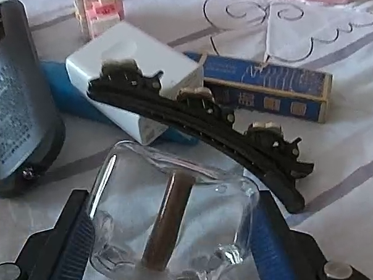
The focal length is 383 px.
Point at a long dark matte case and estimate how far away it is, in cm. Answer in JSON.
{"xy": [19, 108], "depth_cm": 16.0}
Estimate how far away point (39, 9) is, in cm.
26.6
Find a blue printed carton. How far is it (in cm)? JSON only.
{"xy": [266, 89], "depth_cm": 16.8}
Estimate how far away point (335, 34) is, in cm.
21.0
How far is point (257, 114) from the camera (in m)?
0.174
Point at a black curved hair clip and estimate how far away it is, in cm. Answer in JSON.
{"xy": [207, 130], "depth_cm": 12.5}
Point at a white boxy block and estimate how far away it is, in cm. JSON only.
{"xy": [126, 45], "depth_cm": 16.9}
